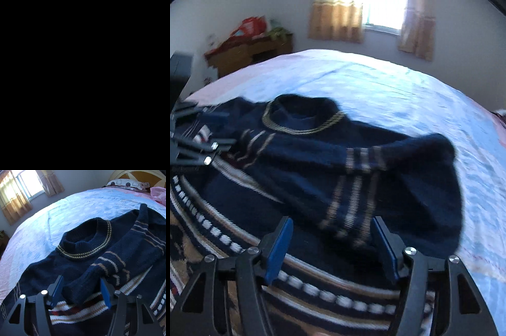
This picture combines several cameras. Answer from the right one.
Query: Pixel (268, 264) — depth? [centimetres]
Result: 5.7 cm.
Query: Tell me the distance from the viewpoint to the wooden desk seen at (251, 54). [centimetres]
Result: 131.2 cm.
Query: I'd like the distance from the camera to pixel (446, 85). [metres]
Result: 0.741 m.
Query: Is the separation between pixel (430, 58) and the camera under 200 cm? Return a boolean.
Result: True
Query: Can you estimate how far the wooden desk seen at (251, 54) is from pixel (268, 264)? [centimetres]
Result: 212.6 cm.
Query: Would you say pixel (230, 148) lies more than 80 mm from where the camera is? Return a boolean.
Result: True
